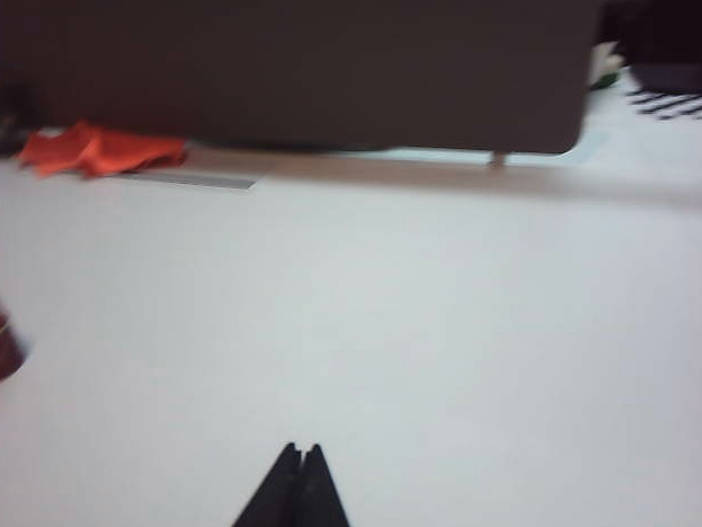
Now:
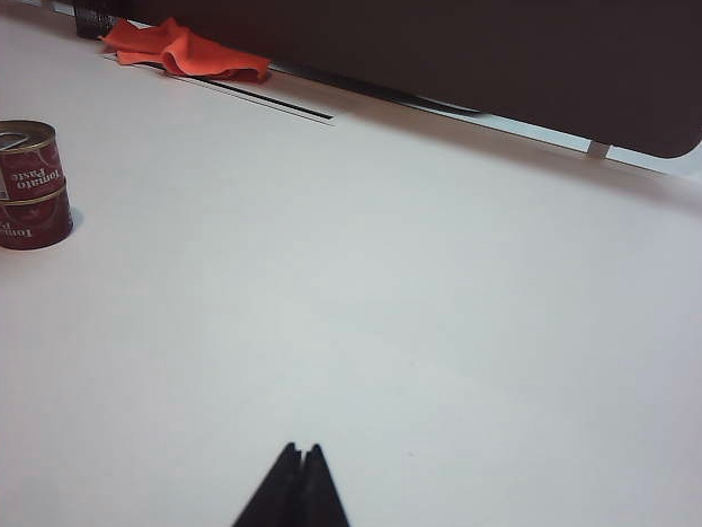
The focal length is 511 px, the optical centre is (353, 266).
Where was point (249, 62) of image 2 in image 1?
[164, 148]
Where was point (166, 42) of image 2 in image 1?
[80, 146]
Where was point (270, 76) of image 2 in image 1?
[188, 156]
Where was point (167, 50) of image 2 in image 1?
[82, 154]
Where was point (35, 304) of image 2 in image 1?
[2, 442]
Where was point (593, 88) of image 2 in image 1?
[478, 108]
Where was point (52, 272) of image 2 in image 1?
[12, 407]
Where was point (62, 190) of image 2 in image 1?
[6, 326]
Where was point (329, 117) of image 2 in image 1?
[251, 184]
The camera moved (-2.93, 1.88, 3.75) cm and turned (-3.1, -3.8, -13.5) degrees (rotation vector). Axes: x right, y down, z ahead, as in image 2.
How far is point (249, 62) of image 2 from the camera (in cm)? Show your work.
Same point in image 1: (164, 148)
Lens distortion: small
Corrected for the turn = (164, 148) rotated by (3.1, 3.8, 13.5) degrees = (234, 84)
Parallax in y = 84 − 62 = 22 px
Pixels from centre = 84 − 266 = -182 px
Depth = (focal length × move down − pixels from centre × move ahead) ÷ parallax = (511 × 1.88 − (-182) × 3.75) ÷ 22 = (960.68 − (-682.5)) ÷ 22 = 1643.18 ÷ 22 = 74.7 cm
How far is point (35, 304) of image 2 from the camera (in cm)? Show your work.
Same point in image 1: (2, 442)
Lens distortion: small
Corrected for the turn = (2, 442) rotated by (3.1, 3.8, 13.5) degrees = (27, 327)
Parallax in y = 327 − 304 = 23 px
Pixels from centre = 327 − 266 = 61 px
Depth = (focal length × move down − pixels from centre × move ahead) ÷ parallax = (511 × 1.88 − 61 × 3.75) ÷ 23 = (960.68 − 228.75) ÷ 23 = 731.93 ÷ 23 = 31.8 cm
